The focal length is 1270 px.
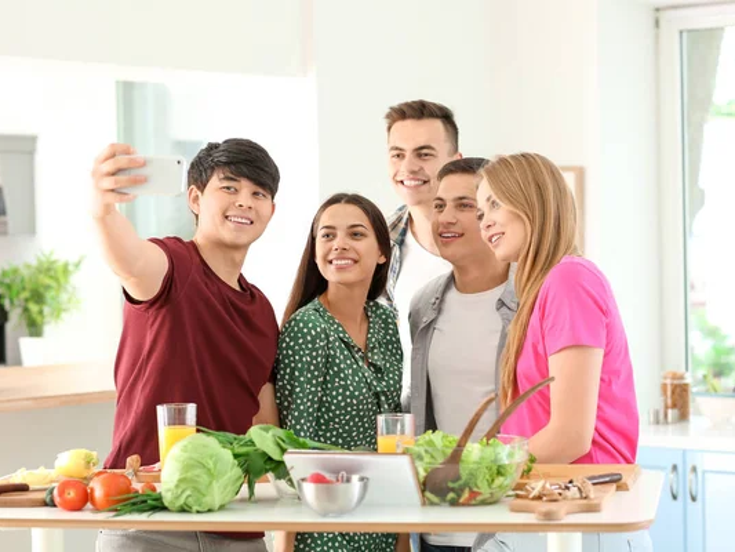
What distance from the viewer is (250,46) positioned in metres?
4.70

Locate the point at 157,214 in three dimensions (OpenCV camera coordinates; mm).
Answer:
(-1247, -365, 7555)

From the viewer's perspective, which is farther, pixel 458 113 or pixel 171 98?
pixel 171 98

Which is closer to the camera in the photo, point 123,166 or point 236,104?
point 123,166

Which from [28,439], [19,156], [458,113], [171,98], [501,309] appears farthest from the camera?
[19,156]

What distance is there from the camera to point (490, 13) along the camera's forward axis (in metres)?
5.47

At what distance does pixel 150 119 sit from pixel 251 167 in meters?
4.84

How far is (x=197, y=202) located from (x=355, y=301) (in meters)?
0.46

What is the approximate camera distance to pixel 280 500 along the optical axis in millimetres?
2488

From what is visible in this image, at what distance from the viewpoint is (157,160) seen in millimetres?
2512

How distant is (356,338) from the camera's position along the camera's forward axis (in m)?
3.12

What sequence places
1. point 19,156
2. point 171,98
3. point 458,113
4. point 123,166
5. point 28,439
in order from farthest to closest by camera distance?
point 19,156 > point 171,98 > point 458,113 > point 28,439 > point 123,166

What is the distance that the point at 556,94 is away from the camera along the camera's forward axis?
536 cm

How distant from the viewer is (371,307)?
10.6ft

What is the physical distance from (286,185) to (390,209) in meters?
0.42

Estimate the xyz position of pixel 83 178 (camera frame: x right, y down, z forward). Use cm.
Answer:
(-208, -71, 929)

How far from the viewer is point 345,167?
4.86 metres

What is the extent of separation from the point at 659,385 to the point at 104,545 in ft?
11.2

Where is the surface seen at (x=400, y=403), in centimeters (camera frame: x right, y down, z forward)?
(8, 31, 309)

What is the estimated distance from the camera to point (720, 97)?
18.2 ft

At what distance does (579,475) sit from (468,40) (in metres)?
3.15

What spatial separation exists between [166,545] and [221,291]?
0.57 meters

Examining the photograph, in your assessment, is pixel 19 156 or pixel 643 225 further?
pixel 19 156
